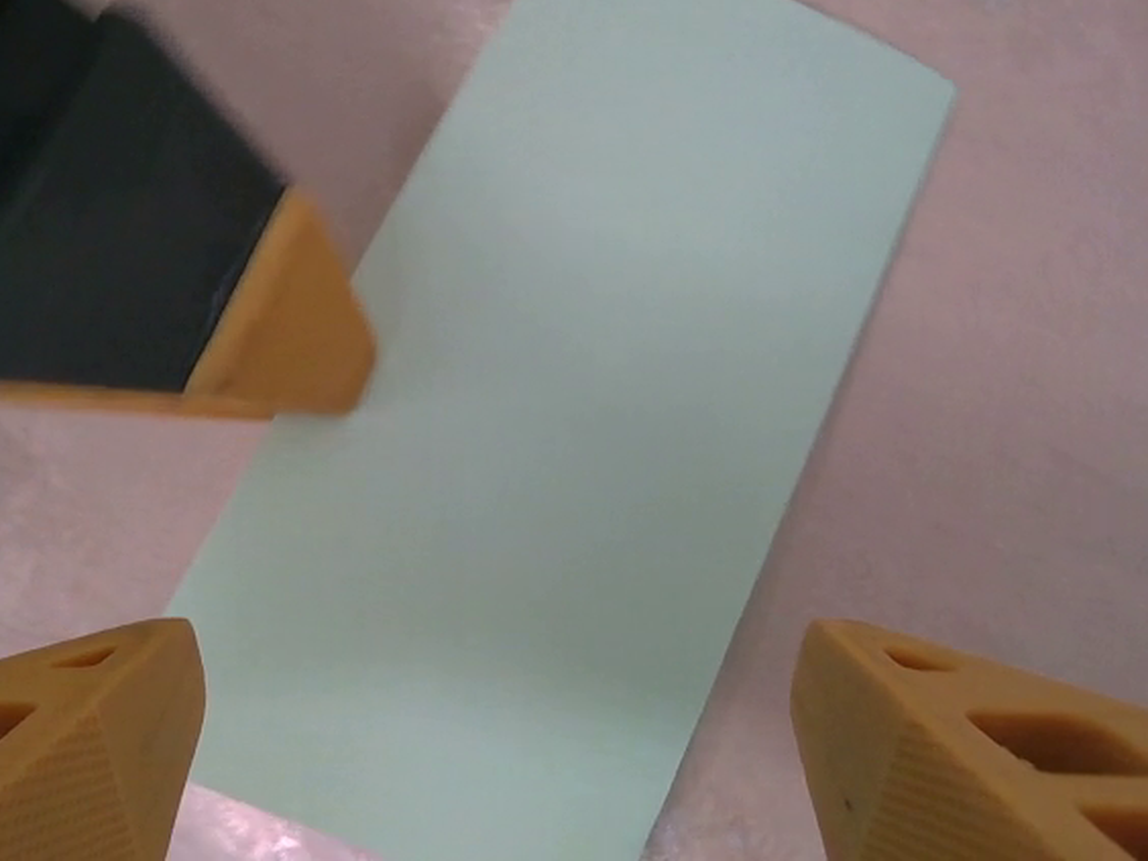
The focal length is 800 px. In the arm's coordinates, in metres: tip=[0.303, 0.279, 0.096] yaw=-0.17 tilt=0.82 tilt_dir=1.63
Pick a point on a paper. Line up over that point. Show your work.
Paper: at (621, 414)
Where the gripper would land: (590, 648)
Offset right in the picture ≈ 0.009 m
Offset up in the picture ≈ 0.050 m
Picture right, in the arm's axes = (cos(yaw), sin(yaw)) = (cos(-0.17), sin(-0.17)) = (0.986, -0.169)
Picture up, in the arm's axes = (-sin(yaw), cos(yaw)) = (0.169, 0.986)
Move = offset right × picture right + offset up × picture up = 0.009 × (0.986, -0.169) + 0.050 × (0.169, 0.986) = (0.017, 0.048) m
New position = tip + move = (0.303, 0.279) + (0.017, 0.048) = (0.320, 0.327) m
Distance to move = √(0.017² + 0.048²) = 0.051 m
Lined up to begin with (within 0.02 m)? 0.051 ≥ 0.02, so no
